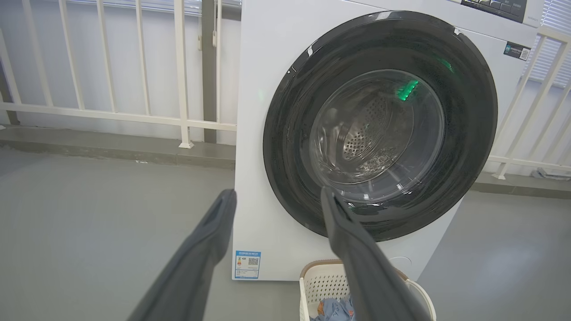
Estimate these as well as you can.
The camera depth at the white railing located at (x=182, y=75) is one hundred two centimetres.
The camera depth at the door located at (x=289, y=133) is forty-two centimetres.
The camera depth at point (x=171, y=15) is ninety-seven centimetres.
The camera depth at point (x=499, y=95) is forty-four centimetres.
The camera depth at point (x=39, y=146) is one hundred six centimetres.
The camera depth at point (x=137, y=14) is ninety-four centimetres.
Looking at point (x=181, y=180) and point (x=316, y=173), what sits nearer the lens is point (x=316, y=173).
Point (x=507, y=121) appears at a camera distance of one hundred twenty-four centimetres.
